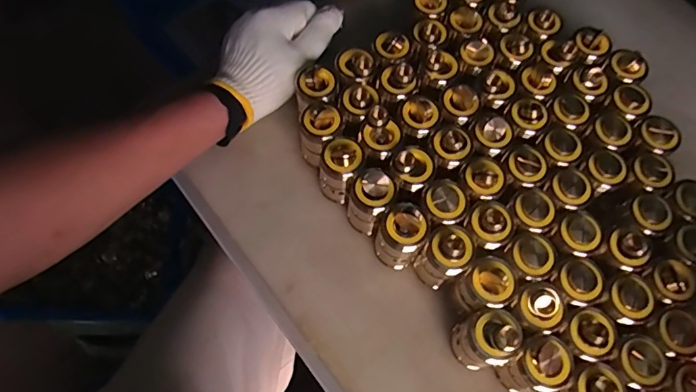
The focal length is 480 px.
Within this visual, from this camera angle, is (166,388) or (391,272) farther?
(166,388)

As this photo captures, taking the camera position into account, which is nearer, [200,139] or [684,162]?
[200,139]

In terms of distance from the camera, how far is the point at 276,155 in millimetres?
460

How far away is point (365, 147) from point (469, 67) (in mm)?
135

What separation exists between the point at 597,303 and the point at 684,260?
3.20 inches

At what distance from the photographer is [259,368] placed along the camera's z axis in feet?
1.821

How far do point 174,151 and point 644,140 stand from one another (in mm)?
405

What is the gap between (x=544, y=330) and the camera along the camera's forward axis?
0.357 m

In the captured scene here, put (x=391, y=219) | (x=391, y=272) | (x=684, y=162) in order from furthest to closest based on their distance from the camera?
(x=684, y=162), (x=391, y=272), (x=391, y=219)

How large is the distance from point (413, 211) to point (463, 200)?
4.4 centimetres

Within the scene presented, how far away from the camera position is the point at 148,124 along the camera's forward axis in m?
0.359

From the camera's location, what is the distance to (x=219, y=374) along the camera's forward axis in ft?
1.711

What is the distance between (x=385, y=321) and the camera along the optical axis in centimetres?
40.5

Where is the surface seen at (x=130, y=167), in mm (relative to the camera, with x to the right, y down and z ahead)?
(-160, -21, 352)

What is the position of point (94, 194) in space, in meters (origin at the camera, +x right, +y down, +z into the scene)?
(-0.177, -0.001, 0.335)

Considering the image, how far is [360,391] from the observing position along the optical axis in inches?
15.33

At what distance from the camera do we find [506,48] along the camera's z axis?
0.450 meters

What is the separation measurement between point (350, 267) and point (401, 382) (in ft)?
0.338

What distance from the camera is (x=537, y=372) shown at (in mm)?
347

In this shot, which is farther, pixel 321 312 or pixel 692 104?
pixel 692 104

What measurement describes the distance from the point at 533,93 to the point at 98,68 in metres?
0.944

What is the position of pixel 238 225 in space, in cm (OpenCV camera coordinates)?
(-9.9, 2.7, 43.3)

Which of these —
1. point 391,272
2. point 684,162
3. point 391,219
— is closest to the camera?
point 391,219
